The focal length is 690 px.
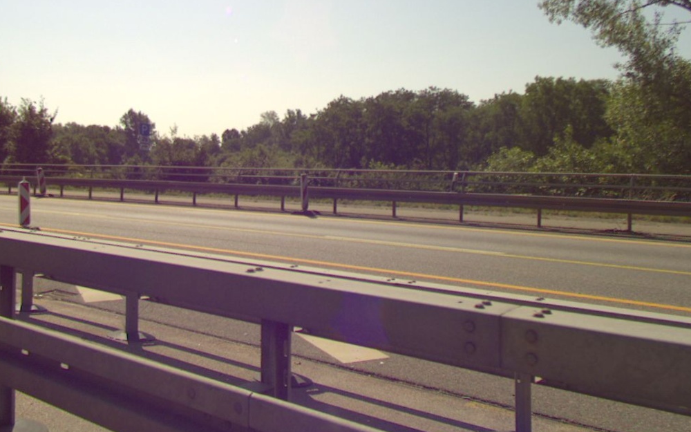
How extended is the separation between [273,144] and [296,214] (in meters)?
11.9

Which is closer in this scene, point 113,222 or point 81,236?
point 81,236

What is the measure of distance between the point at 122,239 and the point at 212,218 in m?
4.61

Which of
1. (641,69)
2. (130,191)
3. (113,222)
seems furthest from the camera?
(130,191)

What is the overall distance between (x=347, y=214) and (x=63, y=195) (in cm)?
1379

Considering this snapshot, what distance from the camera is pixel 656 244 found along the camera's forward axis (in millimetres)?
14954

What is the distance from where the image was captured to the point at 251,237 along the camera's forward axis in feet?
50.1

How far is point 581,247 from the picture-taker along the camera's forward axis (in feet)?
47.2

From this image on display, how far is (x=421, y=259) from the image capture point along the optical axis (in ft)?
41.2

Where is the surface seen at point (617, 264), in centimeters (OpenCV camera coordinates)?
(442, 73, 1230)

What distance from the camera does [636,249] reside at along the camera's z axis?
1410 centimetres

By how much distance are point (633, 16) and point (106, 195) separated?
20893mm

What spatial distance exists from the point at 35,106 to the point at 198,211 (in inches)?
915

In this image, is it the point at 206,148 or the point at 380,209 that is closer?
the point at 380,209

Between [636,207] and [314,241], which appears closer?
[314,241]

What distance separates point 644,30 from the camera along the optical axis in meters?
24.0

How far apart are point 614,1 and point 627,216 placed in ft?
26.1

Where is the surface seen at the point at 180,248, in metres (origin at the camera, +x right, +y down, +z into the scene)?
(-3.25, 0.62, 13.31)

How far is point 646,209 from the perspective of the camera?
1610 centimetres

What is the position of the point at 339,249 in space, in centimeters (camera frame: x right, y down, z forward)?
(-16, 61, 1355)

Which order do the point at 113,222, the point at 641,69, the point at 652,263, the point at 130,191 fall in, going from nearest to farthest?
1. the point at 652,263
2. the point at 113,222
3. the point at 641,69
4. the point at 130,191

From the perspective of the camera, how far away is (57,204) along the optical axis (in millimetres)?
23329

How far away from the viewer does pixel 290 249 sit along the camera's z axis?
13.5m
